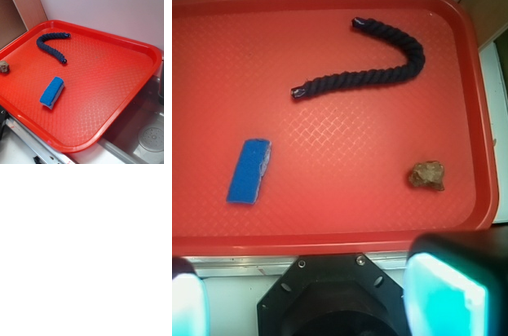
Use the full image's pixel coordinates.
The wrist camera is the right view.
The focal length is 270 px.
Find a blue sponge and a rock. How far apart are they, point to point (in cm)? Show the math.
Blue sponge: at (250, 170), depth ≈ 27.3 cm
Rock: at (427, 174), depth ≈ 26.5 cm
Gap in the image plane ≈ 17.7 cm
Depth gap = 27.3 - 26.5 = 0.8 cm
Total distance = √(gap in the image plane² + depth gap²) = √(17.7² + 0.8²) = 17.7 cm
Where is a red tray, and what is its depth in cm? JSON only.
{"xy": [183, 88], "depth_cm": 29.9}
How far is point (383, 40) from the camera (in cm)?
31.1
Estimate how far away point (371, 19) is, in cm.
30.2
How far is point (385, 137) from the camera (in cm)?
29.7
